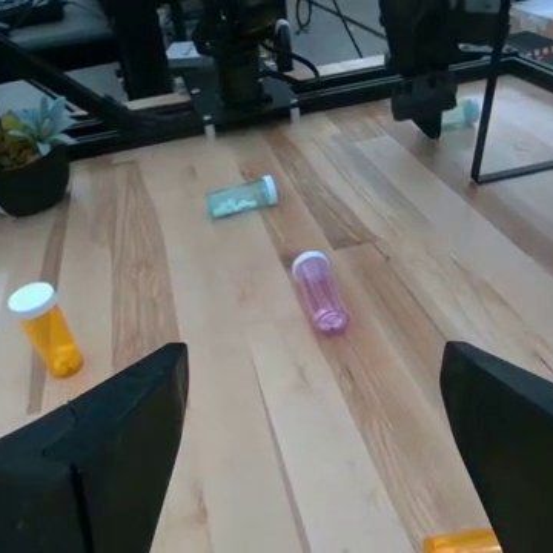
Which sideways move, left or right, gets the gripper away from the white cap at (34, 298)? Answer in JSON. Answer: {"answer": "right"}
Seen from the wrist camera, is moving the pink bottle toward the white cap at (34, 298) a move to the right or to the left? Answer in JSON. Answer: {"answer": "left"}
